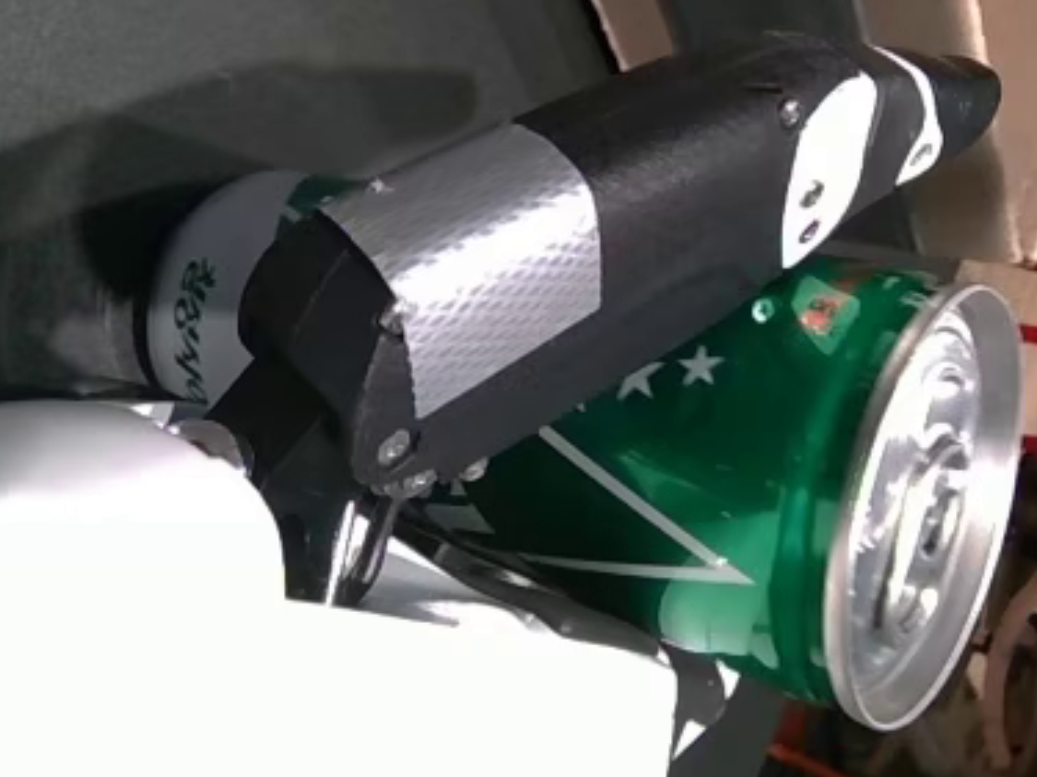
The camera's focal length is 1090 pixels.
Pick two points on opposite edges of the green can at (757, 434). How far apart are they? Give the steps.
Physical size ≈ 4.7 cm
Endpoints: (671, 639), (831, 260)
Size in the image = √((831 − 671)² + (639 − 260)²) = 411 px
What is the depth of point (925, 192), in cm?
24.2
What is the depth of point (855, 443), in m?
0.111
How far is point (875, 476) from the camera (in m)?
0.114
